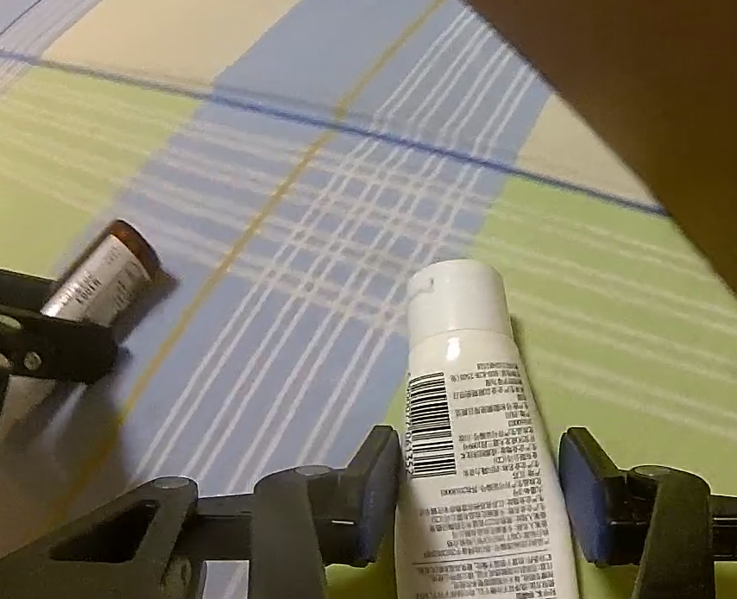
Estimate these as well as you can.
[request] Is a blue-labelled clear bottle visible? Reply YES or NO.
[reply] NO
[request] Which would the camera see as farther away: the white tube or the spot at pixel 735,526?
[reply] I'd go with the white tube.
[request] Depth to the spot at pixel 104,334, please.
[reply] 19.4 centimetres, roughly.
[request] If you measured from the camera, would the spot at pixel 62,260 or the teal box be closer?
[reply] I can't answer that: there isn't a teal box in the photo.
